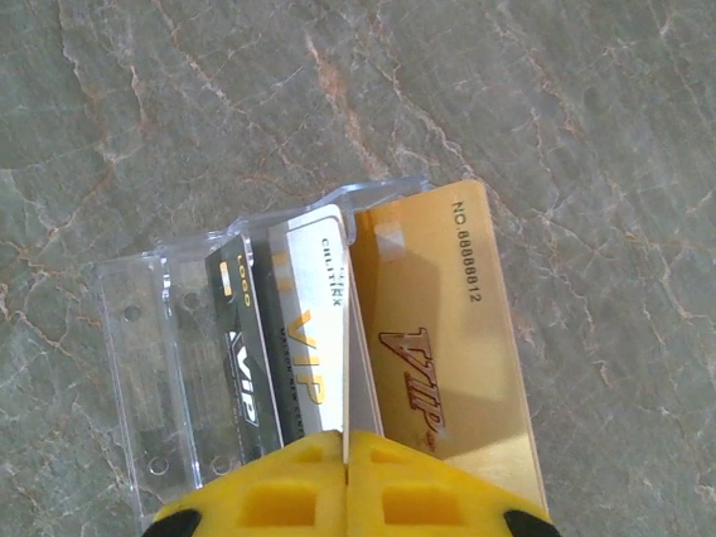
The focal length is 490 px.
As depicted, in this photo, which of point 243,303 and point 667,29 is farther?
point 667,29

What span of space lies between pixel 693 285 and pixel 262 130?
0.249m

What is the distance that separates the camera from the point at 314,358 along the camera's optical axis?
0.449 feet

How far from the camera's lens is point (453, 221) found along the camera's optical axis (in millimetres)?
122

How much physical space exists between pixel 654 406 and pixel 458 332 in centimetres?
20.2

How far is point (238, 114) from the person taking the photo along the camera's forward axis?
0.216m

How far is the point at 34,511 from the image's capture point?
182 mm

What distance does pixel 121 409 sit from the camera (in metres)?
0.193

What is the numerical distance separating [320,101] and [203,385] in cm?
13.6

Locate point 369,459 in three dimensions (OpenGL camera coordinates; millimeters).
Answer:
(2, -30, -78)

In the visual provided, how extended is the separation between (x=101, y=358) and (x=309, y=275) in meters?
0.111

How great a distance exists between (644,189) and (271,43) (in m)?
0.213

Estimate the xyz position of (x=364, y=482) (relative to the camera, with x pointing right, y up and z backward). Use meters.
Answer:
(0.001, -0.031, -0.070)

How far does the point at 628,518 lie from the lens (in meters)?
0.253

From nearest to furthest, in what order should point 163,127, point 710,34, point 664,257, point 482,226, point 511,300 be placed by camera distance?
1. point 482,226
2. point 163,127
3. point 511,300
4. point 664,257
5. point 710,34

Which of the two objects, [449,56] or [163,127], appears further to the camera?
[449,56]

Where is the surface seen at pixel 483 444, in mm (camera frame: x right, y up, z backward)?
(31, -44, -122)

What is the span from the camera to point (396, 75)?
238 millimetres

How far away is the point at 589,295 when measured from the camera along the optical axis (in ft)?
0.847

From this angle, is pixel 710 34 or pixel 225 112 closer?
pixel 225 112

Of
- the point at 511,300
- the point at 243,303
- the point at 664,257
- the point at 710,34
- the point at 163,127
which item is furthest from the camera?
the point at 710,34

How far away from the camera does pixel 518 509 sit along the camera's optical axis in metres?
0.064

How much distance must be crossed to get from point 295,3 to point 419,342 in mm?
178
